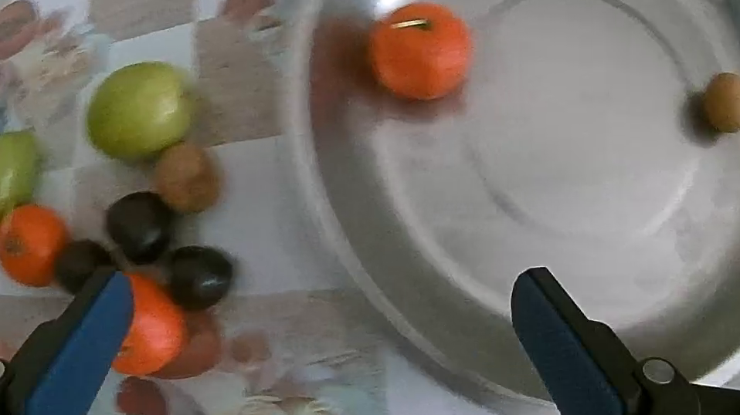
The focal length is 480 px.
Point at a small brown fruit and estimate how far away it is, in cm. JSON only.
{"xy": [186, 170], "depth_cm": 16.6}
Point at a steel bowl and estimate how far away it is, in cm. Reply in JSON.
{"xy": [602, 0], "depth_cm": 17.6}
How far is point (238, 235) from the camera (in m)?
0.178
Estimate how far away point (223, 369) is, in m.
0.163
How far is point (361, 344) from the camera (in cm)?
15.8
